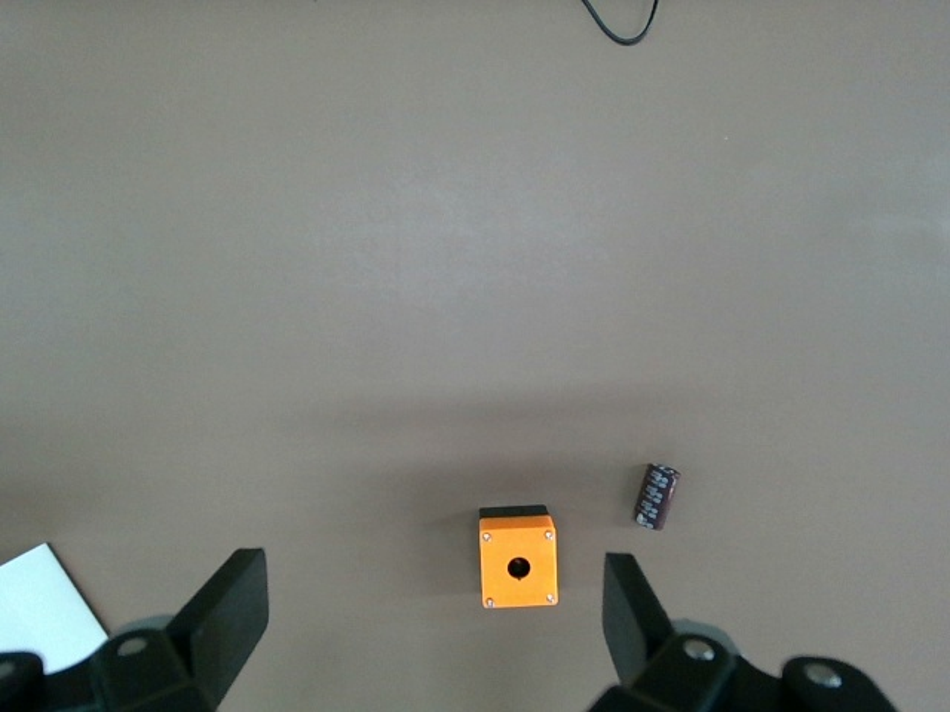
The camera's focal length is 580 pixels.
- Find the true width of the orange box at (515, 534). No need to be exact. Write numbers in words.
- Three inches
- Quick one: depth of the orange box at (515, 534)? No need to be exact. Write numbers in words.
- Twenty-one inches
